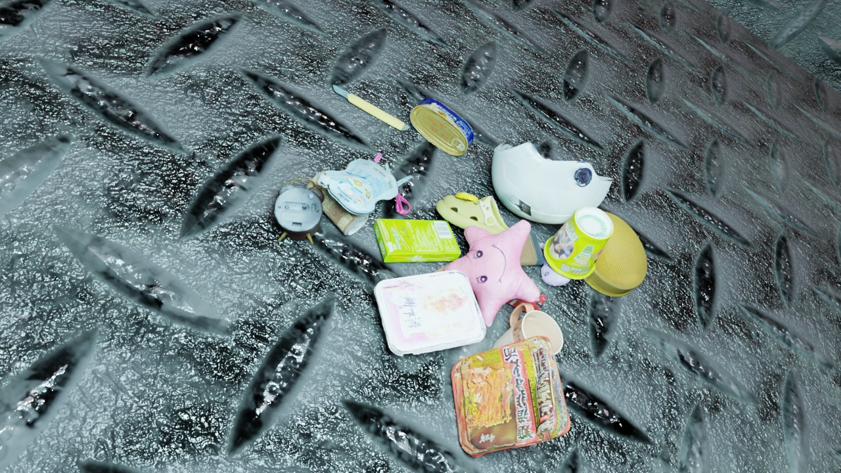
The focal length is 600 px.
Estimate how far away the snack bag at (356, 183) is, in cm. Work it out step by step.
Edges: (337, 202), (389, 168)
True span ≈ 11.2 cm
Apparent span = √((389 − 337)² + (202 − 168)²) = 62 px
Distance from the camera = focal length × true span ÷ apparent span = 600 × 11.2 ÷ 62 = 108.4 cm
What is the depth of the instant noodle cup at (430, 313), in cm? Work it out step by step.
Edges: (381, 322), (478, 303)
True span ≈ 16.8 cm
Apparent span = √((478 − 381)² + (322 − 303)²) = 99 px
Distance from the camera = focal length × true span ÷ apparent span = 600 × 16.8 ÷ 99 = 101.8 cm
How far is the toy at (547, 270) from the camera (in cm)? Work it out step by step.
Edges: (540, 242), (568, 282)
True span ≈ 10.1 cm
Apparent span = √((568 − 540)² + (282 − 242)²) = 49 px
Distance from the camera = focal length × true span ÷ apparent span = 600 × 10.1 ÷ 49 = 123.7 cm
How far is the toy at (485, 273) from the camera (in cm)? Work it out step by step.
Edges: (486, 231), (486, 326)
True span ≈ 17.3 cm
Apparent span = 326 − 231 = 95 px
Distance from the camera = focal length × true span ÷ apparent span = 600 × 17.3 ÷ 95 = 109.3 cm
